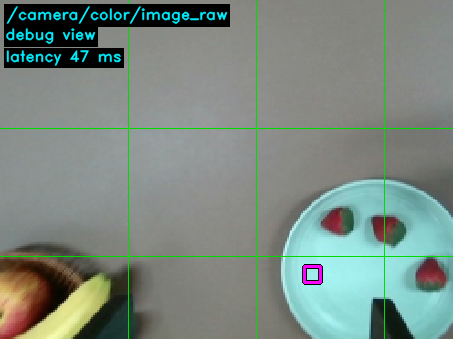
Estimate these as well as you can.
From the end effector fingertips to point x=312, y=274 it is 298 millimetres.
